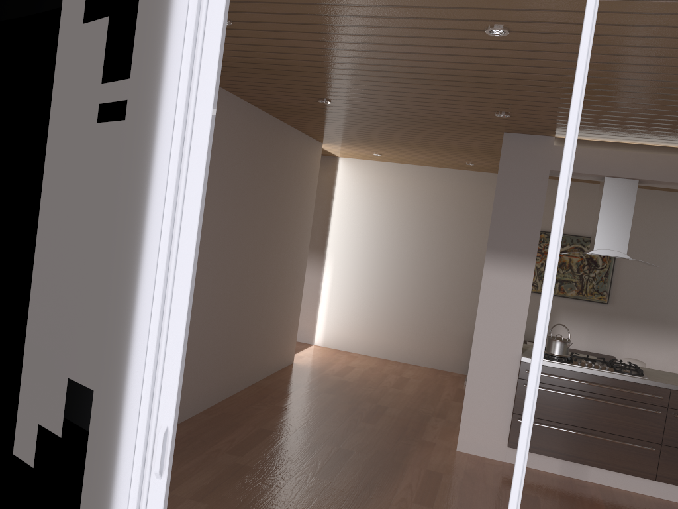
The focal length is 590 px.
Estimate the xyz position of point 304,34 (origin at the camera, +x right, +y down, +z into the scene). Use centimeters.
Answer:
(-18, -112, 300)

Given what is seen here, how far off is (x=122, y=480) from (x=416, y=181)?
6.59 m

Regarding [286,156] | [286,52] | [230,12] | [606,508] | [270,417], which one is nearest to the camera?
[230,12]

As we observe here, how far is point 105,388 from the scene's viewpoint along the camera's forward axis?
1.89 metres

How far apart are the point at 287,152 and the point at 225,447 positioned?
304 cm

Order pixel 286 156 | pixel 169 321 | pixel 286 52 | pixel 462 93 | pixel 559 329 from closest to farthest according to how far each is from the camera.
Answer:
pixel 169 321, pixel 286 52, pixel 462 93, pixel 286 156, pixel 559 329

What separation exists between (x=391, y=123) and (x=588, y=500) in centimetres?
337

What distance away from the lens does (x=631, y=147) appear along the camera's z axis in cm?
460

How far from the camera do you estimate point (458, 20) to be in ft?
8.24

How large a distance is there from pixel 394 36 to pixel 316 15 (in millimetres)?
400

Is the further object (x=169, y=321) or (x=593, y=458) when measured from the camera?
(x=593, y=458)

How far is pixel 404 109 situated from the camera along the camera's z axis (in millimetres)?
4468

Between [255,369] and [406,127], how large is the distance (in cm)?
288

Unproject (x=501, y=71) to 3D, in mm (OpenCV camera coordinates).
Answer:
(875, -986, 3162)

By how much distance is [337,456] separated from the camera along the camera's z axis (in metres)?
4.50

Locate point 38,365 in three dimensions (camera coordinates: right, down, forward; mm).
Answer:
(-1004, 370, 1959)

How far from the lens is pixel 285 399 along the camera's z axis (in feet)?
18.8

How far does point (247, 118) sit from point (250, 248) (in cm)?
122

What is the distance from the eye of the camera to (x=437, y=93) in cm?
383

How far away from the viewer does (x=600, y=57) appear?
2.74 m

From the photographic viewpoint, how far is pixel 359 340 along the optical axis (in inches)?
325

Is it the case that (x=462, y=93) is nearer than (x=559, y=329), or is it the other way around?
(x=462, y=93)

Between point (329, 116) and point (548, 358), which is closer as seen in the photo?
point (548, 358)
